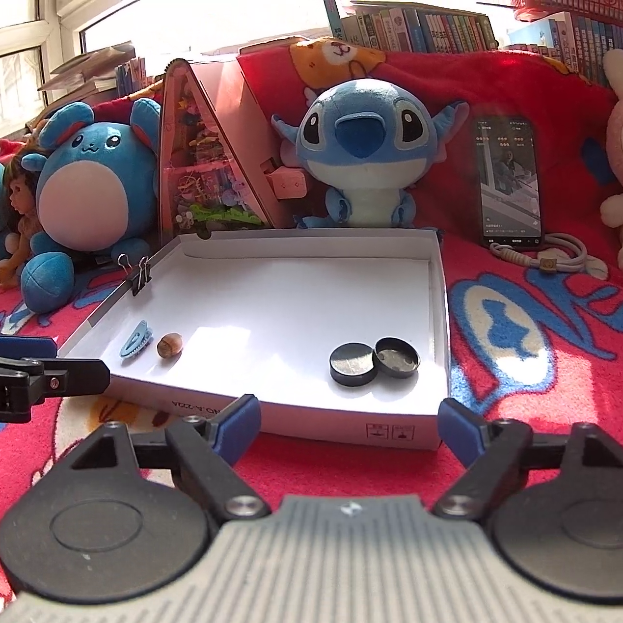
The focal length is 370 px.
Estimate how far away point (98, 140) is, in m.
0.34
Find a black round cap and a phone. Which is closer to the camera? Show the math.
Black round cap: pixel (352, 368), depth ~ 24.3 cm
Phone: pixel (510, 211), depth ~ 38.6 cm
Compare the depths: 24.3 < 38.6
Answer: black round cap
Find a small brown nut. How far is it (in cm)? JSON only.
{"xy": [170, 346], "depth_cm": 26.3}
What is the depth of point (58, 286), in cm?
33.2
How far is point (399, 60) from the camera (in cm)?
37.7
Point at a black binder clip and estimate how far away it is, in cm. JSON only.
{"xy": [137, 275], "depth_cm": 32.4}
